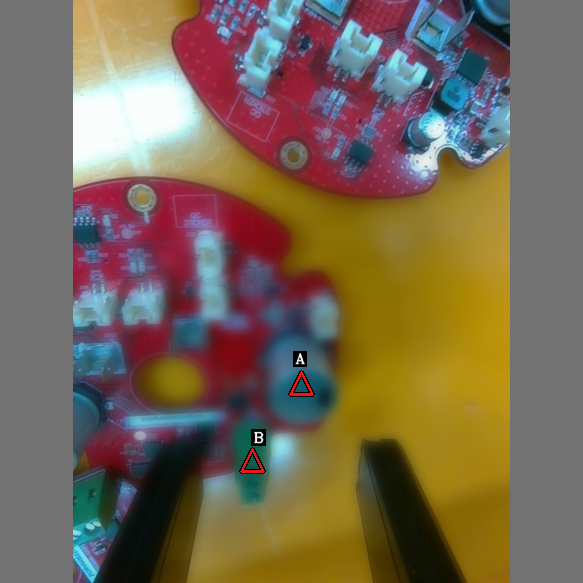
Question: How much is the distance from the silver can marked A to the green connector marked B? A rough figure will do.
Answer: Around 3 cm.

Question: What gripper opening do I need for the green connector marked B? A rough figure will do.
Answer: Around 1 cm.

